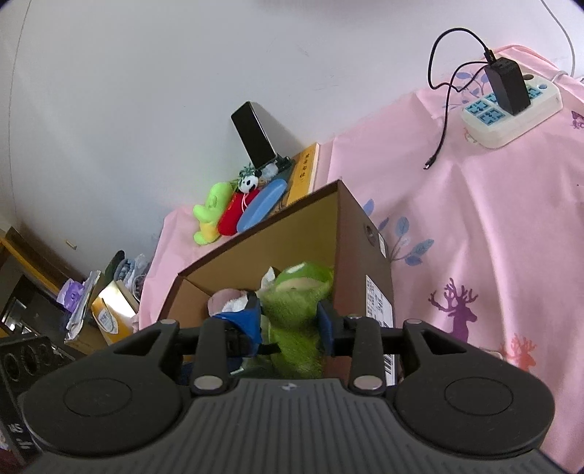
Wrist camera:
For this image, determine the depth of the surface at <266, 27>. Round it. 46 cm
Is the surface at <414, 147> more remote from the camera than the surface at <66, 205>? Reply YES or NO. NO
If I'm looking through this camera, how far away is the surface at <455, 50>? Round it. 41 cm
